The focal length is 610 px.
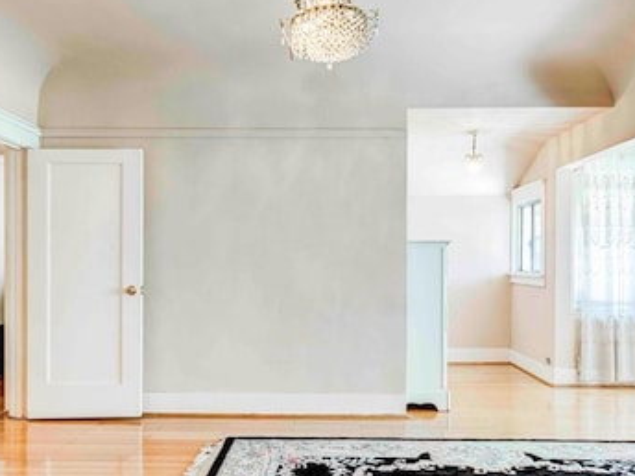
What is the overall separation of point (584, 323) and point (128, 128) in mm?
4299

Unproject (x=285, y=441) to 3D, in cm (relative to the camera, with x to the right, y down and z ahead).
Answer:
(-20, 127, 371)

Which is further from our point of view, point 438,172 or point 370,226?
point 438,172

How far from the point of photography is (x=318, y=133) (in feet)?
15.2

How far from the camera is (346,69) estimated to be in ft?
15.1

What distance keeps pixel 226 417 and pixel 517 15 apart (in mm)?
3320

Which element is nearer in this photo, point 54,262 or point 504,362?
point 54,262

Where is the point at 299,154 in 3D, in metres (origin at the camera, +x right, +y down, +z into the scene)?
(-0.14, -0.62, 4.63)

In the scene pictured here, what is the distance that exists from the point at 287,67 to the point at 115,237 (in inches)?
69.7

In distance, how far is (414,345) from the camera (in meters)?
4.71

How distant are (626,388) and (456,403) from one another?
5.56 ft

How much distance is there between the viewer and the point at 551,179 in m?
5.94

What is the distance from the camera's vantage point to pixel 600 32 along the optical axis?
13.4ft

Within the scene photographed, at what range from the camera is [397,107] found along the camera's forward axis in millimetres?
4624

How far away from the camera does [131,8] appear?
12.2ft

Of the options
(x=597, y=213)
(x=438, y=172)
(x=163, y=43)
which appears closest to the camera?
(x=163, y=43)

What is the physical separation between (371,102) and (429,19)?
2.84ft

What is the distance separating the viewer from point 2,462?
11.1 ft

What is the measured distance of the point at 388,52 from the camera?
444cm

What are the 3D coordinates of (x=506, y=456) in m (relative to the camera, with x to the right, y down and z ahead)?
(1.08, 1.26, 3.44)

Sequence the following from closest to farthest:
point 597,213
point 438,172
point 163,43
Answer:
point 163,43 < point 597,213 < point 438,172

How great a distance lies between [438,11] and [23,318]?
11.5 feet
